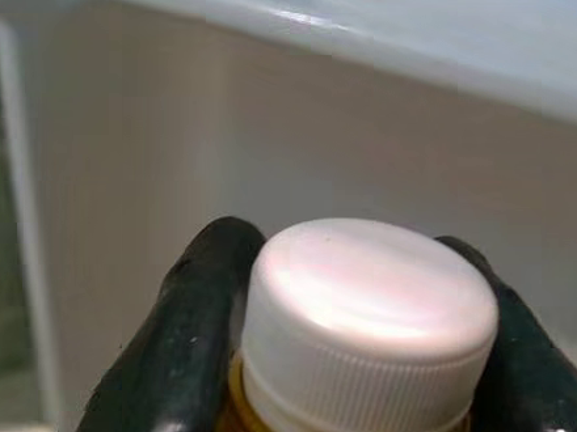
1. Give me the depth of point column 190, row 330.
6.1 cm
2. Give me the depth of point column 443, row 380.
5.6 cm
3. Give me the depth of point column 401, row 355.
5.4 cm
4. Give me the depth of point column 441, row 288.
6.4 cm
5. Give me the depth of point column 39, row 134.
17.4 cm
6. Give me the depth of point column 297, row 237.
6.8 cm
